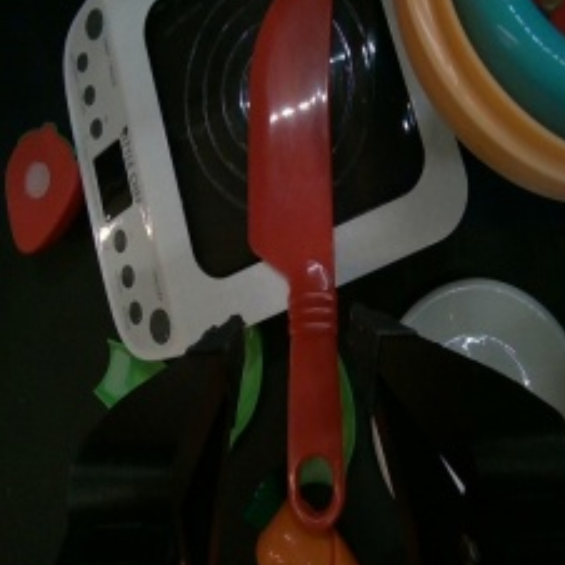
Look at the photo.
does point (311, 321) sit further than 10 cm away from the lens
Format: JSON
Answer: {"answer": true}
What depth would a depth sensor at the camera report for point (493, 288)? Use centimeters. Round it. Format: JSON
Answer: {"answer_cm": 19}
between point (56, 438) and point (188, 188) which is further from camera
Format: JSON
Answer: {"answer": "point (56, 438)"}
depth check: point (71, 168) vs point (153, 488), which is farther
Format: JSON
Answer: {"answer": "point (71, 168)"}
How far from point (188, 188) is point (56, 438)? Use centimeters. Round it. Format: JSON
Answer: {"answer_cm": 13}
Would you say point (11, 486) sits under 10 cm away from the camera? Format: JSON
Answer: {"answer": false}
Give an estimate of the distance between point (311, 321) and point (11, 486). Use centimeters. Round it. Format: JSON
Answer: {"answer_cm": 19}
